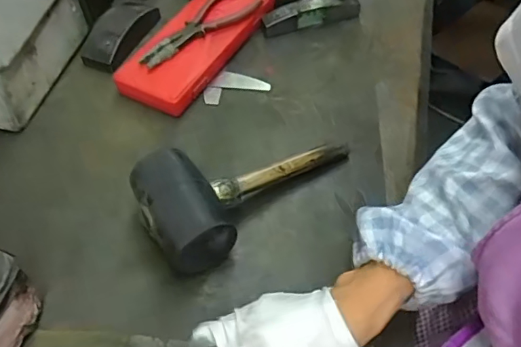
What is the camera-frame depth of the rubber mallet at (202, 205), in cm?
49.7
